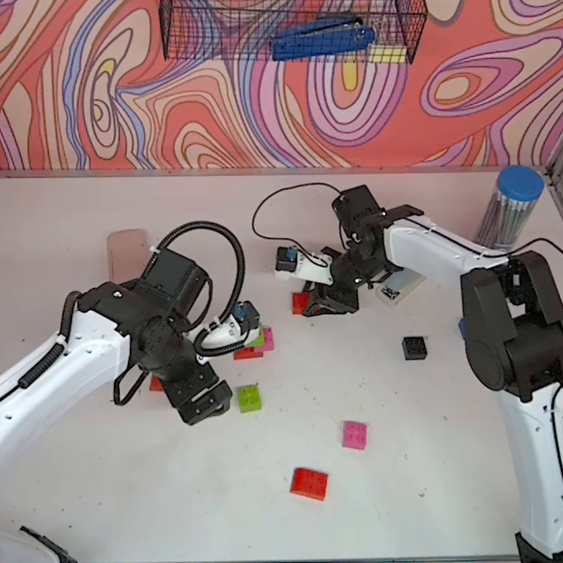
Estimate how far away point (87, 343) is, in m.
0.548
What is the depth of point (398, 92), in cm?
113.4
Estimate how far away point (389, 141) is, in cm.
121.5
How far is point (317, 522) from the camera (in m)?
0.819
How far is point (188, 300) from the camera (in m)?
0.692
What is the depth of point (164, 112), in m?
1.161
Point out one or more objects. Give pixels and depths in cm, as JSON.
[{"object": "red lego brick", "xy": [315, 484], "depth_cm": 83.1}, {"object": "magenta lego brick", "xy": [355, 435], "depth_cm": 87.3}]
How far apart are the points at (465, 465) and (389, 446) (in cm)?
10.5
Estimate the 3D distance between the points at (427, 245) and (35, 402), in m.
0.469
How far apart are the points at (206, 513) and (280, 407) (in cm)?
18.4
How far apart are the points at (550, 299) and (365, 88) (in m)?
0.608
